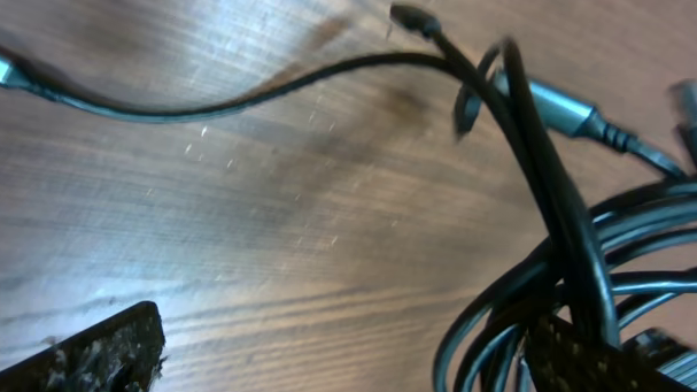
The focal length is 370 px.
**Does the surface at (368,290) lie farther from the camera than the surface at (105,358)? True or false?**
True

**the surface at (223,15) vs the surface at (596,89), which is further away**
The surface at (596,89)

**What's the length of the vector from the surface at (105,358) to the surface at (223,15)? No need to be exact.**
Around 141 millimetres

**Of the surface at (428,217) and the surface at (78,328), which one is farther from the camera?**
The surface at (428,217)

